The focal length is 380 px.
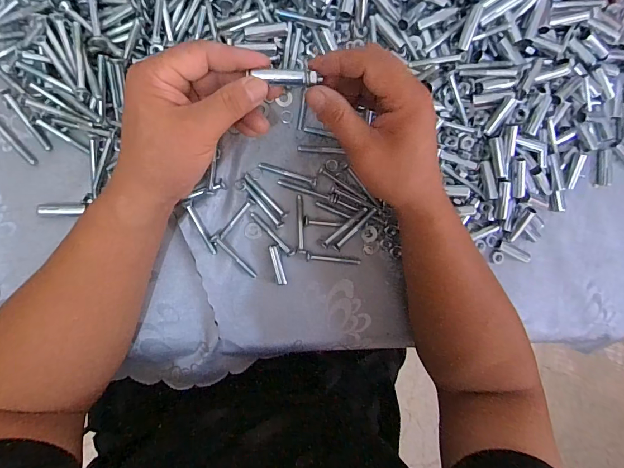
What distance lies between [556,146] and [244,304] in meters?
0.360

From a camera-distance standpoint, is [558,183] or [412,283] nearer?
[412,283]

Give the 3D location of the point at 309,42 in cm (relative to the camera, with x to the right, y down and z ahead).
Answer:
(-0.3, -17.9, 35.2)

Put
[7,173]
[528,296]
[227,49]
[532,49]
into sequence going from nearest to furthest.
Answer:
[227,49] < [7,173] < [532,49] < [528,296]

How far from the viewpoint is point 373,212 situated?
14.28 inches

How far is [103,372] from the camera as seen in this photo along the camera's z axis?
312 millimetres

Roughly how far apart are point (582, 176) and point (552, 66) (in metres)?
0.123

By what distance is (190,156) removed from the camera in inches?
10.05

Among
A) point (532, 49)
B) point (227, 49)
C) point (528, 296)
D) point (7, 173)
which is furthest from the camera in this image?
point (528, 296)

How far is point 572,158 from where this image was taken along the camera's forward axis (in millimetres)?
400

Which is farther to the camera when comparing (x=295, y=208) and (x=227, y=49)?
(x=295, y=208)

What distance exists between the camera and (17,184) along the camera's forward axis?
1.073 feet

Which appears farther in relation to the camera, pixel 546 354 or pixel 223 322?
pixel 546 354

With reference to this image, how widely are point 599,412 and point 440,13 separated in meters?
1.653

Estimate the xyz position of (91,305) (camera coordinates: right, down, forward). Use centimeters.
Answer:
(-16.4, 5.3, 27.9)

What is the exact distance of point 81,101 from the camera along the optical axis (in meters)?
0.310

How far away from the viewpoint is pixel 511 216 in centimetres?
39.2

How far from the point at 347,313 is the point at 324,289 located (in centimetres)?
3.6

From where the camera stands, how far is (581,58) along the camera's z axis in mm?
393

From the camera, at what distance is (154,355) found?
0.366m

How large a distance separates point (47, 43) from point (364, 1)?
0.883ft

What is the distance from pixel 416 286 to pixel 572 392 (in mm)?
1451

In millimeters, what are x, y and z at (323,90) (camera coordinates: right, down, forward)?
(8, -103, 270)
